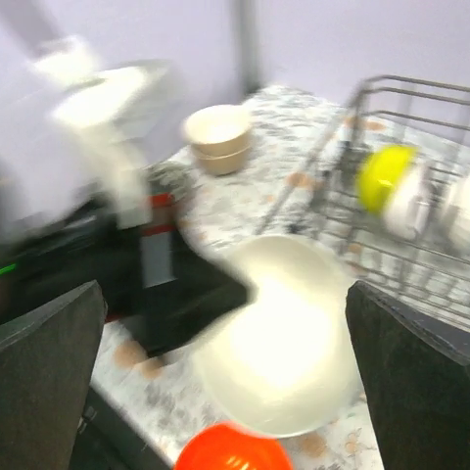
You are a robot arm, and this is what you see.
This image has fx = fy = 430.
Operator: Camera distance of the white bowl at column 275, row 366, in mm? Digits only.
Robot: 278
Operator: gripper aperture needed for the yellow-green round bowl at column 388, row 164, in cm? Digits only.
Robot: 5.2
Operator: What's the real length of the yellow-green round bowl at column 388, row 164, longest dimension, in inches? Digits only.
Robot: 3.6
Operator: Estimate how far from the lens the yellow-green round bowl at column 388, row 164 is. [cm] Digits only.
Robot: 55.4
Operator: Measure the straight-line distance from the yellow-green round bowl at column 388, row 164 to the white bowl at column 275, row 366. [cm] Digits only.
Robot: 37.7
